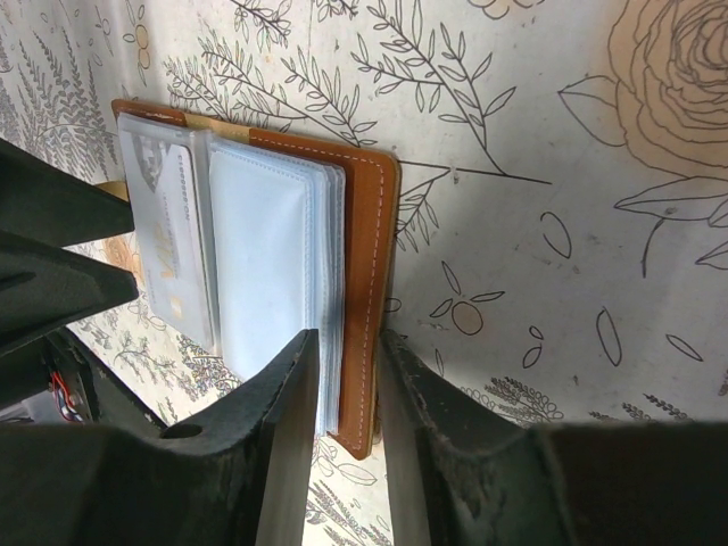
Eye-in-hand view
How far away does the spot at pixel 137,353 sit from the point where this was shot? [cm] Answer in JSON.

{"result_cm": 31.4}

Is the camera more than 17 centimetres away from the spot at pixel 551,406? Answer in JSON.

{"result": false}

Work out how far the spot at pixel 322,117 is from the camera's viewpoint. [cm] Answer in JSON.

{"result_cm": 14.2}

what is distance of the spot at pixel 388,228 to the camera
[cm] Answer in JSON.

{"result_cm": 13.4}

